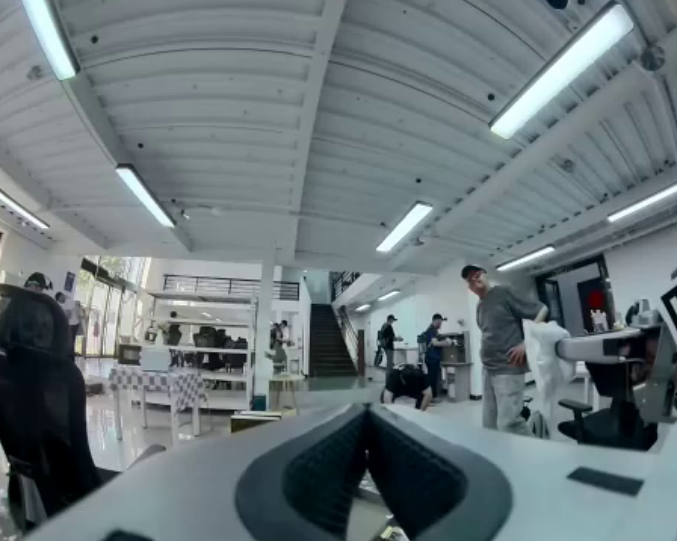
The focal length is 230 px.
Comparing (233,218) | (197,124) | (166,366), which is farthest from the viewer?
(233,218)

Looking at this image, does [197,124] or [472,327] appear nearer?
[197,124]

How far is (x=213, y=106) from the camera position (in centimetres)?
160.5

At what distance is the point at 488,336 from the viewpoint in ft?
4.585

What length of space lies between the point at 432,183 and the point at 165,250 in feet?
14.740

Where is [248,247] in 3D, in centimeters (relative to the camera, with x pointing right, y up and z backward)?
(-164.3, 44.0, -410.5)

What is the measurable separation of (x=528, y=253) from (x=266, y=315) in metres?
4.716

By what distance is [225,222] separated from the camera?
330.3 cm

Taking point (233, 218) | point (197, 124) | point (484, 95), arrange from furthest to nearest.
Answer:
point (233, 218)
point (197, 124)
point (484, 95)

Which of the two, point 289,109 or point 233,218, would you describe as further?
point 233,218

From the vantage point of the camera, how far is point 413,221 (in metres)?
2.479

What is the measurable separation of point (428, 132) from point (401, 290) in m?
3.917

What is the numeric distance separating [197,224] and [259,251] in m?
1.189

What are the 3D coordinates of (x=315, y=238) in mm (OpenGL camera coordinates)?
(-393, 544, -3821)

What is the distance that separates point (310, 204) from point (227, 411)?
10.975ft

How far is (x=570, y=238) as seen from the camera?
3.091 meters

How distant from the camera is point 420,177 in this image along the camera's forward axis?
2385mm

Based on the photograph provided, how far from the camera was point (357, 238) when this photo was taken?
3.790 metres

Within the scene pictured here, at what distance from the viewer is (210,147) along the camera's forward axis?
201.1 cm

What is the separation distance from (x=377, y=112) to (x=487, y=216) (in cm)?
231.8

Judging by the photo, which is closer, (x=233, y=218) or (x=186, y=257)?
(x=233, y=218)

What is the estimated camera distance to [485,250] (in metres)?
3.976

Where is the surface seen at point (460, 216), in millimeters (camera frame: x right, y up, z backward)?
(1603, 748, -2770)
